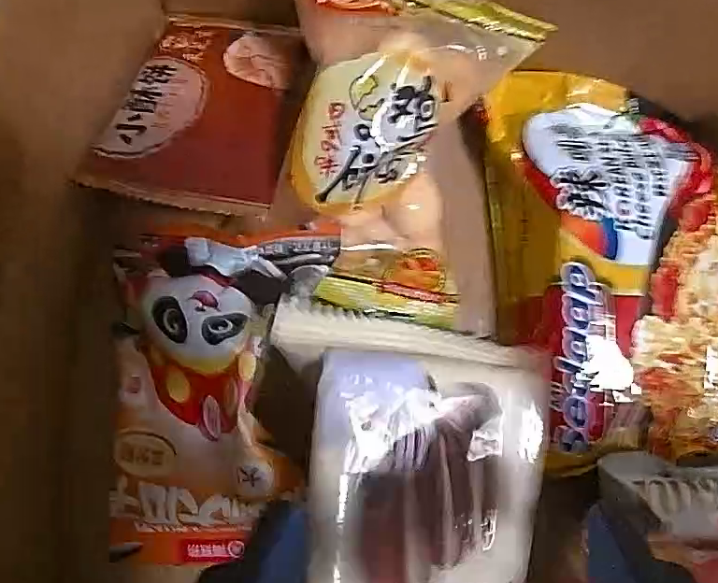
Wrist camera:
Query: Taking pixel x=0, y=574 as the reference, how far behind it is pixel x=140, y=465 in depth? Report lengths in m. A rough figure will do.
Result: 0.04
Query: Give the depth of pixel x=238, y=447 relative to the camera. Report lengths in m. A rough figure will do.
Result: 0.15
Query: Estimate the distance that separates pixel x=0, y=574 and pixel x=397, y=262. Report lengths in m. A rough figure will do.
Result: 0.15
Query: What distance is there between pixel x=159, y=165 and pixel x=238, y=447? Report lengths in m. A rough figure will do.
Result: 0.09
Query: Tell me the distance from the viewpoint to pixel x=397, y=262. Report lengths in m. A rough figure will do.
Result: 0.19
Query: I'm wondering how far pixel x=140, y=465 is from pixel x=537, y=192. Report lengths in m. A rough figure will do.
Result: 0.16
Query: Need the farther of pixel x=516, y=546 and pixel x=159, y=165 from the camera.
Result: pixel x=159, y=165
